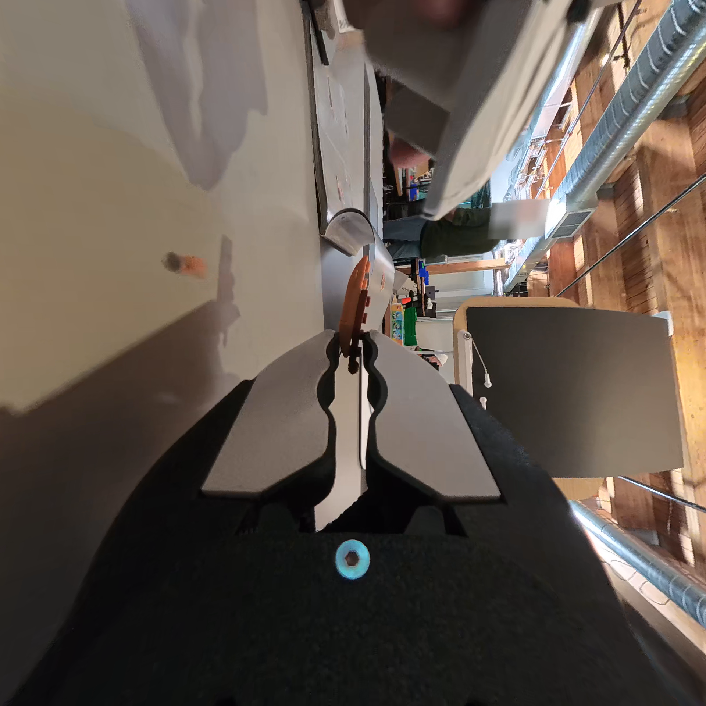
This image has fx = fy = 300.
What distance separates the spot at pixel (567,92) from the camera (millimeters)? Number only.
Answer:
4752
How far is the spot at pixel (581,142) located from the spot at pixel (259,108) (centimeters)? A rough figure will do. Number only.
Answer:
604
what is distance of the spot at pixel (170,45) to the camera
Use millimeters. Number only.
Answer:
123
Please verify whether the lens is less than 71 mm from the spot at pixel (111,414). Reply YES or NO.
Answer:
NO
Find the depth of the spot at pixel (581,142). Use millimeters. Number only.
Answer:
4282
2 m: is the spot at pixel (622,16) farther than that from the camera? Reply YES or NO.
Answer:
YES
